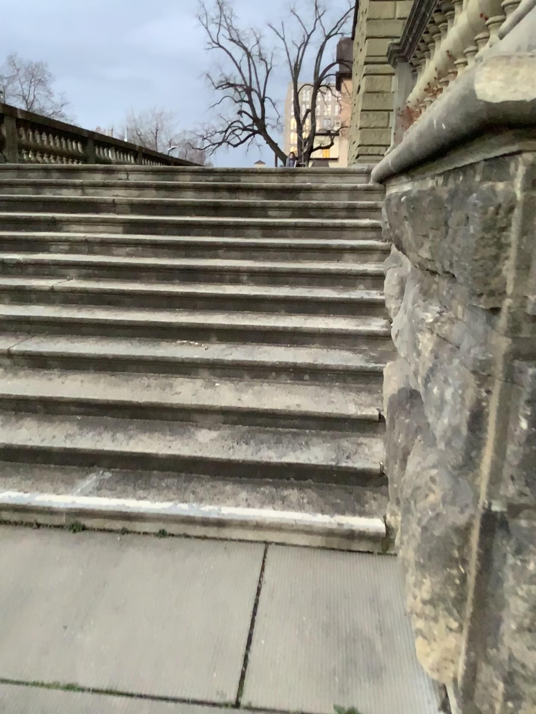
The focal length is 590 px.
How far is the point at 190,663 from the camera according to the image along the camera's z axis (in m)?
1.94

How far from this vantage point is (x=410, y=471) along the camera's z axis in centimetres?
211

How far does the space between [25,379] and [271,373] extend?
142 centimetres

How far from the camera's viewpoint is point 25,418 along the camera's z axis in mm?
3189

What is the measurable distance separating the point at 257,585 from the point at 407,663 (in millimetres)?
636

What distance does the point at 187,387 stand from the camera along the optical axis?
3.40m

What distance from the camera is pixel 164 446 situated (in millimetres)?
3006

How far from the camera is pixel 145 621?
2131 mm

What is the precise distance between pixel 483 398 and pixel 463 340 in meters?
0.19

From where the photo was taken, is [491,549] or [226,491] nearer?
[491,549]

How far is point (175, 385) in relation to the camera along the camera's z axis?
3422 millimetres

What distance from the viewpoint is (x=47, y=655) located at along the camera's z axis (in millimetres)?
1959

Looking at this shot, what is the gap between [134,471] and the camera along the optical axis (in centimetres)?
292

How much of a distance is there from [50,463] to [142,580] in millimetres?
905

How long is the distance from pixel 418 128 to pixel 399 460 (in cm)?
125

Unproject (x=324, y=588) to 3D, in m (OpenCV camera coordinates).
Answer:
(0.23, 0.95, 2.34)

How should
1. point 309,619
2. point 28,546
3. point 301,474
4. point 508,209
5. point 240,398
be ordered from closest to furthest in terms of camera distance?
point 508,209 → point 309,619 → point 28,546 → point 301,474 → point 240,398

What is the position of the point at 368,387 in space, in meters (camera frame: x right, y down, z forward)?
(0.58, 0.22, 3.37)

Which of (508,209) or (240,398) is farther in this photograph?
(240,398)

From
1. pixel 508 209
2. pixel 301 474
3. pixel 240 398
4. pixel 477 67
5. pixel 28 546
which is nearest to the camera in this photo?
pixel 477 67

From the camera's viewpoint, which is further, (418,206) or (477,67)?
(418,206)

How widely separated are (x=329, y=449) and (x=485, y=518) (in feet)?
4.81

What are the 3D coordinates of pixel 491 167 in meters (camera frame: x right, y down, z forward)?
(0.58, -0.47, 1.52)
